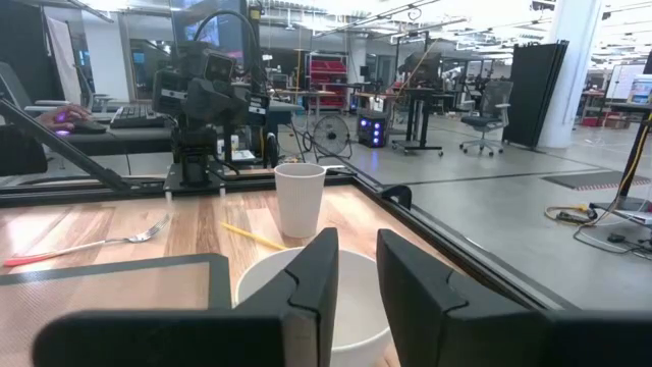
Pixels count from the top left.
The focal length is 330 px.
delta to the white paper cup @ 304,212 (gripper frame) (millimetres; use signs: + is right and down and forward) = [-46, 172, 384]
